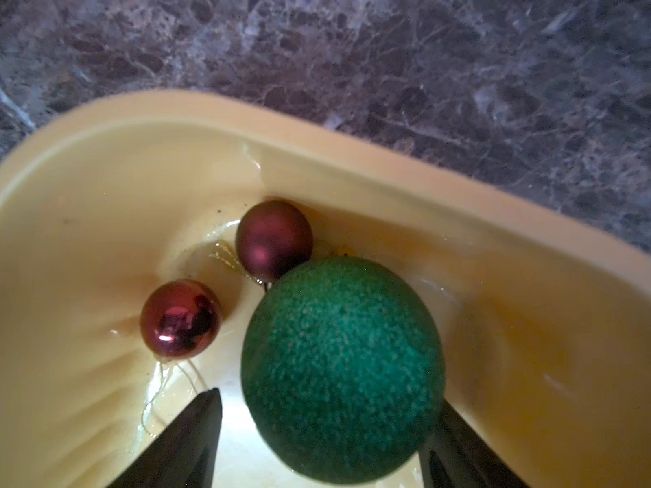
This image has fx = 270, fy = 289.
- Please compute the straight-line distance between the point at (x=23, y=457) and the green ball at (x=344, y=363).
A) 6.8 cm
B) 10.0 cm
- B) 10.0 cm
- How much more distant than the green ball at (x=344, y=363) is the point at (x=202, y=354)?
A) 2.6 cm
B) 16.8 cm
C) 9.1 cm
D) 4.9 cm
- D) 4.9 cm
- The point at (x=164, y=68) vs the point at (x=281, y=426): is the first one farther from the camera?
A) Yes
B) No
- A) Yes
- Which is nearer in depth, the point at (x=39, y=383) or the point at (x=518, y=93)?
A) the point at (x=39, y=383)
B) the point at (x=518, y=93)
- A) the point at (x=39, y=383)
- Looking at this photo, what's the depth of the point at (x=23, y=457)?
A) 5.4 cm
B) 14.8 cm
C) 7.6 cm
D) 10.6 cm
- C) 7.6 cm
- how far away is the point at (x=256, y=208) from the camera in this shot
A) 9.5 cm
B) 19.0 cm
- A) 9.5 cm
